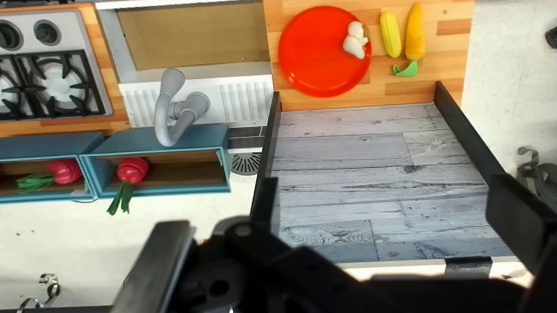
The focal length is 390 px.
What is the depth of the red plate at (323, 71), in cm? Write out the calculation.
Physical size ≈ 17.2 cm
Edge pixels: (302, 11), (344, 92)
Apparent size = √((344 - 302)² + (92 - 11)²) = 91 px
Distance from the camera = focal length × physical size / apparent size = 390 × 17.2 / 91 = 73.7 cm
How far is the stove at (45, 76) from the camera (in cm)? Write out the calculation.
Physical size ≈ 22.8 cm
Edge pixels: (42, 11), (48, 118)
Apparent size = √((48 - 42)² + (118 - 11)²) = 107 px
Distance from the camera = focal length × physical size / apparent size = 390 × 22.8 / 107 = 83.1 cm
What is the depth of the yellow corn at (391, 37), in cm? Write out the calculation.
Physical size ≈ 8.4 cm
Edge pixels: (387, 11), (395, 57)
Apparent size = √((395 - 387)² + (57 - 11)²) = 47 px
Distance from the camera = focal length × physical size / apparent size = 390 × 8.4 / 47 = 69.7 cm
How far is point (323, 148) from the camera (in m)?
0.673
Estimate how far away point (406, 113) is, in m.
0.760
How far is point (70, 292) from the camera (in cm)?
179.5
